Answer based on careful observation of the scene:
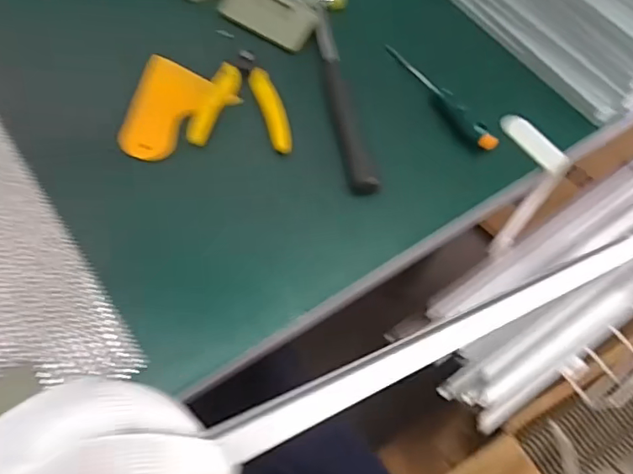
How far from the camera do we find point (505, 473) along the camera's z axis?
0.560m

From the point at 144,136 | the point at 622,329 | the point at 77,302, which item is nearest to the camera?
the point at 77,302

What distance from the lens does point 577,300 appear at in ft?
1.875

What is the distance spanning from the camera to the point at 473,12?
1.817 feet

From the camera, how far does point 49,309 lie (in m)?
0.373

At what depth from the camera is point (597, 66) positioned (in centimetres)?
48.3

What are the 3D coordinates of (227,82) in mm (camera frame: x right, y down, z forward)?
(-78, -135, 476)

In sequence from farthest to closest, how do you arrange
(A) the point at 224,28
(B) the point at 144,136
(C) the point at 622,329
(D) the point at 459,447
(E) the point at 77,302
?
(D) the point at 459,447
(C) the point at 622,329
(A) the point at 224,28
(B) the point at 144,136
(E) the point at 77,302

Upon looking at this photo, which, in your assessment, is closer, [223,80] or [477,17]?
[223,80]

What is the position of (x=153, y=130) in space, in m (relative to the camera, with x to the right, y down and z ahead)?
(-0.135, -0.088, 0.449)

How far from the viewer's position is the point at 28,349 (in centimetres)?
35.8

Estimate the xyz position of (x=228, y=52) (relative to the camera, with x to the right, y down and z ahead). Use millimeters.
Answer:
(-81, -169, 495)

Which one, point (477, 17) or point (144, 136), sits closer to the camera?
point (144, 136)

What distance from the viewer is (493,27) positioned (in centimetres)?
54.7

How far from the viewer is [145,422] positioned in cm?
18.0

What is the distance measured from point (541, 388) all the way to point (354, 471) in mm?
264

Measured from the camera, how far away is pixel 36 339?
0.361 meters

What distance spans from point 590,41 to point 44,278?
1.596ft

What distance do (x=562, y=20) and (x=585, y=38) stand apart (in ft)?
0.089

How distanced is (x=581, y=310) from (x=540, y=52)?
0.879ft

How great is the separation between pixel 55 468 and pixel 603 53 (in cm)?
50.8

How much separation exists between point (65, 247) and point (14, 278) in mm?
38
